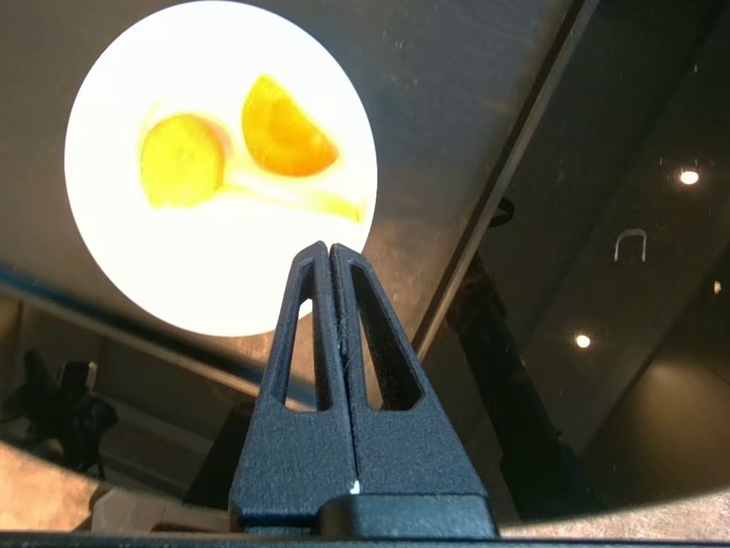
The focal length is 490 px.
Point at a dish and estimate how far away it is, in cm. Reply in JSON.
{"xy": [208, 269], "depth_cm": 20.9}
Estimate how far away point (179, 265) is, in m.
0.208
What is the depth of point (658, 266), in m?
0.210
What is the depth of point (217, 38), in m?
0.185
